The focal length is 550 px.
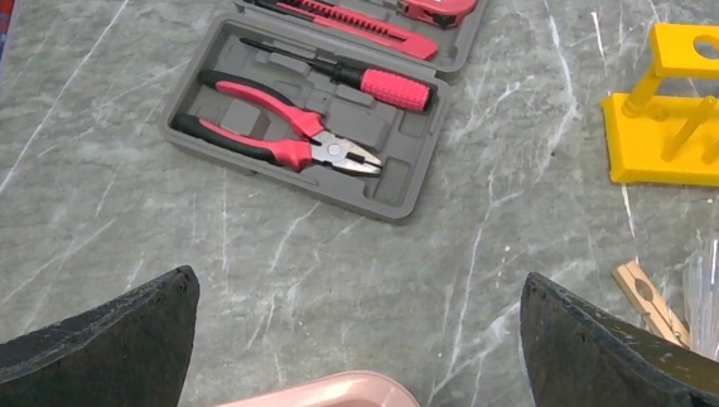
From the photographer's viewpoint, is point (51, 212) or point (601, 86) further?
point (601, 86)

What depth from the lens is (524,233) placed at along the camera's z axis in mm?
413

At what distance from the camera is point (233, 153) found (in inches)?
15.99

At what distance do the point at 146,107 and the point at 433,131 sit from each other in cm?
23.0

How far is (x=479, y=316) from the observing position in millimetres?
391

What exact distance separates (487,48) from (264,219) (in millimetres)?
240

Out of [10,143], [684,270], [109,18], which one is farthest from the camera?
[109,18]

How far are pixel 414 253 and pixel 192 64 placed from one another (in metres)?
0.226

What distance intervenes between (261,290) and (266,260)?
2.3cm

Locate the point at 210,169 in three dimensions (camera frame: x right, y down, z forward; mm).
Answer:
(-115, -26, 428)

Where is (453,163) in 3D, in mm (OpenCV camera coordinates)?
(75, -32, 432)

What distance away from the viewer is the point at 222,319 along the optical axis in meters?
0.389

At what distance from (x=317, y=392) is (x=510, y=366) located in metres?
0.194

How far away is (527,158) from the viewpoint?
0.434 m

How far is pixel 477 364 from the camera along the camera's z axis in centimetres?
37.9

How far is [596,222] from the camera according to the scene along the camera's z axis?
0.416 meters

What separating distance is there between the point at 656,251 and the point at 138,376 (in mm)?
404

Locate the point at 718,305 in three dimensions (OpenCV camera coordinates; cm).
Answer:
(24.5, 7.0, 35.7)

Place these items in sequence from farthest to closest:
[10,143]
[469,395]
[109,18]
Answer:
[109,18] → [10,143] → [469,395]

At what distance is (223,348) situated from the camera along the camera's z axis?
1.253 feet

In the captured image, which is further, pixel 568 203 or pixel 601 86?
pixel 601 86

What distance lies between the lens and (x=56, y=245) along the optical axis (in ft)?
1.333

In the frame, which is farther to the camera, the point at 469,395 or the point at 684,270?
the point at 684,270
